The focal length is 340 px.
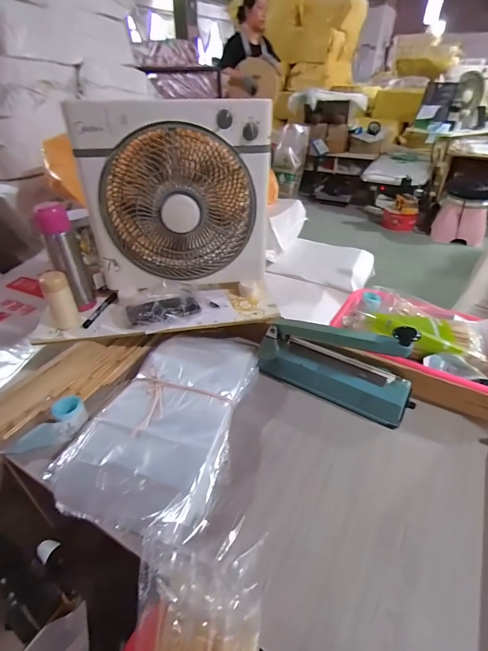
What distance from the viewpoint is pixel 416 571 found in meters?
0.46

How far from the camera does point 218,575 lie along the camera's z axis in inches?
15.60

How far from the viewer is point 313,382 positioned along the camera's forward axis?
0.68 meters

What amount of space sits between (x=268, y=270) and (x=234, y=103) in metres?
0.94

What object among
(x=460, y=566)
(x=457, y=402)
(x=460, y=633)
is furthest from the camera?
(x=457, y=402)

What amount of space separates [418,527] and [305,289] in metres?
0.97

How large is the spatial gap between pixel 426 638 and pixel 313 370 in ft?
1.32

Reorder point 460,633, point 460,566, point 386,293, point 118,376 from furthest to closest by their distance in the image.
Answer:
1. point 386,293
2. point 118,376
3. point 460,566
4. point 460,633

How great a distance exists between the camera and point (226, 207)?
2.480 ft

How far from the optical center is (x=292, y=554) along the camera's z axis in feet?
1.56

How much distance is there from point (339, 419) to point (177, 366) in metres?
0.33

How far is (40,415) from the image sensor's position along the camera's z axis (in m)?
0.65

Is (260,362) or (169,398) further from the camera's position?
(260,362)

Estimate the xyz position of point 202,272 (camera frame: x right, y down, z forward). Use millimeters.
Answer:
(-103, -134, 856)

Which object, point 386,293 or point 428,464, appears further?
point 386,293

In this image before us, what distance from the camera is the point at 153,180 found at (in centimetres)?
69.9

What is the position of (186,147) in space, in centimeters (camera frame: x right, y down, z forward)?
(-11.2, -34.9, 67.0)

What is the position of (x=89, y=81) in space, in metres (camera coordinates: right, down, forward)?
(-0.660, -1.044, 1.459)

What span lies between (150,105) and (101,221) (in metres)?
0.25

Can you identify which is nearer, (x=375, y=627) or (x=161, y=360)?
(x=375, y=627)

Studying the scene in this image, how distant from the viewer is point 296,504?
52.6 cm

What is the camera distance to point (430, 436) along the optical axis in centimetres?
61.8

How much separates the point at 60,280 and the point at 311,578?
68.8 centimetres
